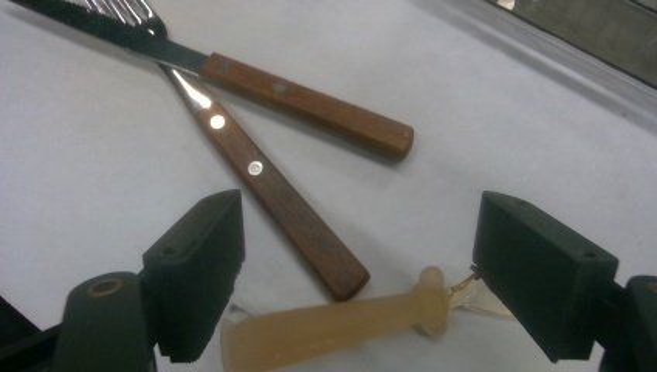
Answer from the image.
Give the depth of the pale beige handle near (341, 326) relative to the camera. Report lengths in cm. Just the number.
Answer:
12.3
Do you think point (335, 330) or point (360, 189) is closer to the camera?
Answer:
point (335, 330)
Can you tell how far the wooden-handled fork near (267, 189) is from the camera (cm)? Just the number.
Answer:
13.4
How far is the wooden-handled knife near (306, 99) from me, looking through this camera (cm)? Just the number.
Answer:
14.5
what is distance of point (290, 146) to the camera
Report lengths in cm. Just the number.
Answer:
15.0
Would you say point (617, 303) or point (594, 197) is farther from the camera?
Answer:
point (594, 197)
